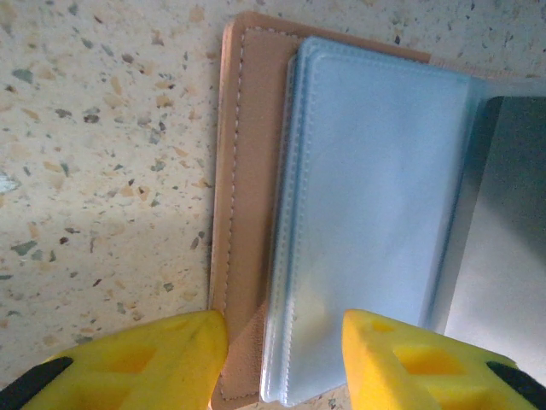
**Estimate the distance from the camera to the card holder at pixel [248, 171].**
The depth is 0.078 m.

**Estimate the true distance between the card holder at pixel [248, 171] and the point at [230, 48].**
Around 0.027 m, point to point.

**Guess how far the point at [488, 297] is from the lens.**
0.096 m.

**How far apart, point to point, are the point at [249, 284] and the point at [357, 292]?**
Looks like 0.031 m.

